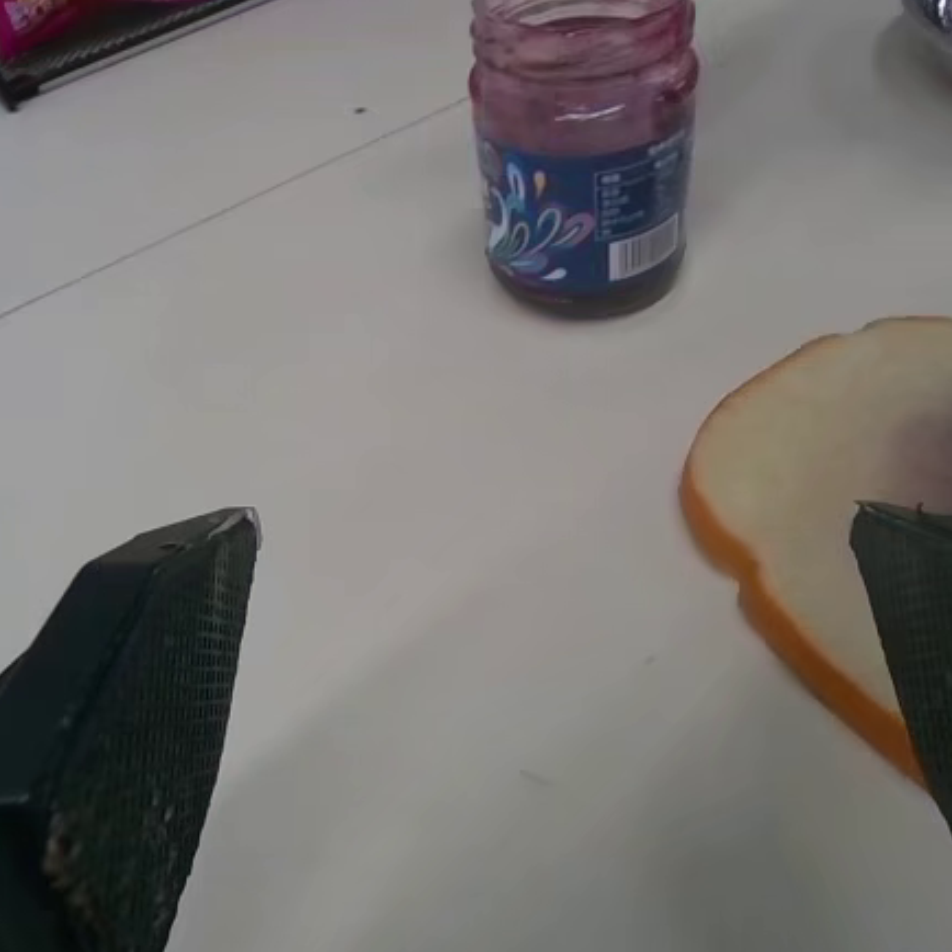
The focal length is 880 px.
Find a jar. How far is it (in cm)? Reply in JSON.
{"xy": [584, 75], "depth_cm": 19.0}
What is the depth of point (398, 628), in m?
0.18
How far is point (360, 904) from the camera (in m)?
0.14
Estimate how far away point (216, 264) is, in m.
0.28
